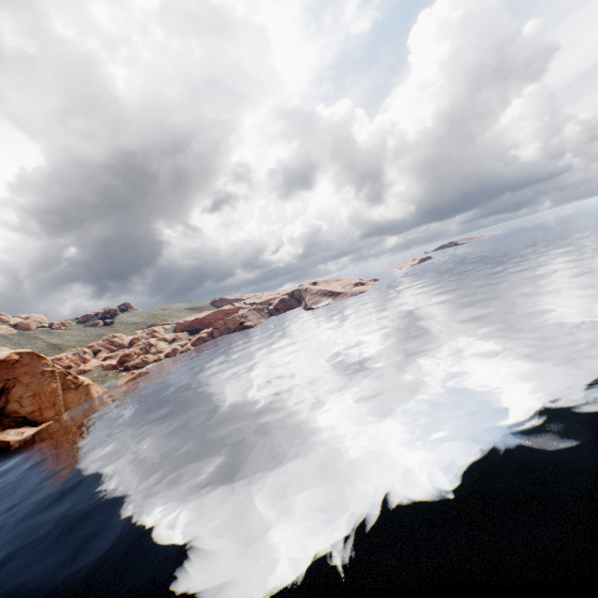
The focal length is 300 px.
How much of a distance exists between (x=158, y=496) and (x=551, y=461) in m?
32.6

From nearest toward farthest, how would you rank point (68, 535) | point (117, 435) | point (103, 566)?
point (103, 566)
point (68, 535)
point (117, 435)

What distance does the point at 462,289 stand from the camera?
7756 cm

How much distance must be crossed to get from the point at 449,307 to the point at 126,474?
205ft

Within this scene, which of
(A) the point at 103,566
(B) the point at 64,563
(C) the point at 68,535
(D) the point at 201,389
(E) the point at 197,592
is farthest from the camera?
(D) the point at 201,389

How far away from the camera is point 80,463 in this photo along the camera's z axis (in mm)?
42812

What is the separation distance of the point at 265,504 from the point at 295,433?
31.5 feet

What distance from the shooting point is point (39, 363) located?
79.8 metres

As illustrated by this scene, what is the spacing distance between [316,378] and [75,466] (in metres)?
36.6

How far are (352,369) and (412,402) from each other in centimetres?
1496

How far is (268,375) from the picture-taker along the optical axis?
56750 mm

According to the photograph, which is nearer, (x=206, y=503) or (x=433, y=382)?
(x=206, y=503)

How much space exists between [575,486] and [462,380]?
618 inches

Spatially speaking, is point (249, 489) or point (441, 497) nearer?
point (441, 497)

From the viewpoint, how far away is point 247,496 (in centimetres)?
2500

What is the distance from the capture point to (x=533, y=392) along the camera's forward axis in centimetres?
2673

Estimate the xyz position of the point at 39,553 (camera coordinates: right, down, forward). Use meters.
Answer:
(-22.67, 22.26, 26.14)

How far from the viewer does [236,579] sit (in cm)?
1805

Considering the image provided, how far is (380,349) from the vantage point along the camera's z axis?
167 ft

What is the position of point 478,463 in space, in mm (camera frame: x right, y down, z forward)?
(12548, 11505, 20859)

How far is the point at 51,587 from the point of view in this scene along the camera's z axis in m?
21.9

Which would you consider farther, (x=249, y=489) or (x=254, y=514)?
(x=249, y=489)

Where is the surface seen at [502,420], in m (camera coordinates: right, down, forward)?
(16.63, 9.98, 24.47)
